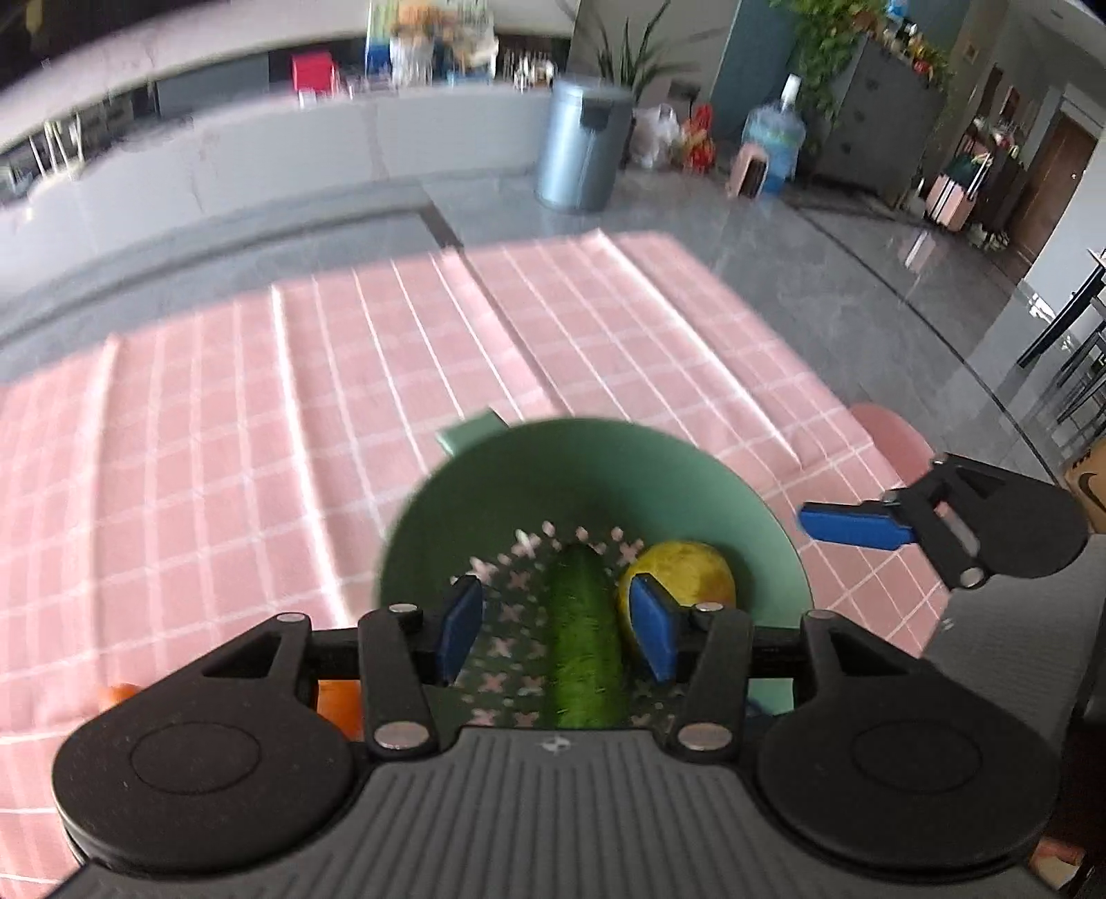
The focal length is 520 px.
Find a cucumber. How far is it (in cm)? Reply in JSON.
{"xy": [585, 691], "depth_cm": 20.0}
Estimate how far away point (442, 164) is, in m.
1.425
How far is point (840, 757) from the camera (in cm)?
5.0
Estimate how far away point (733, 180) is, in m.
1.758
